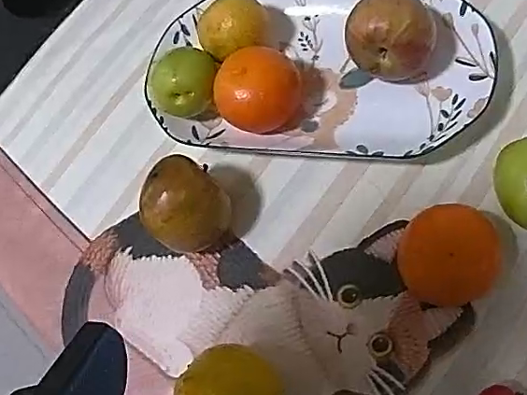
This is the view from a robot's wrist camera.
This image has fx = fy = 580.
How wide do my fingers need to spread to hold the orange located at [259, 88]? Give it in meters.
0.066 metres
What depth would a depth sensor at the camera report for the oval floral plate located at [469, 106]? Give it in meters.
0.398 metres
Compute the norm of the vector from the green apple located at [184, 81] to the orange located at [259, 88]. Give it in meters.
0.061 metres
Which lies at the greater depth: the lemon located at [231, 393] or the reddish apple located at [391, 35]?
the reddish apple
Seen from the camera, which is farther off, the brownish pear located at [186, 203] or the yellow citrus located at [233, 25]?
the yellow citrus
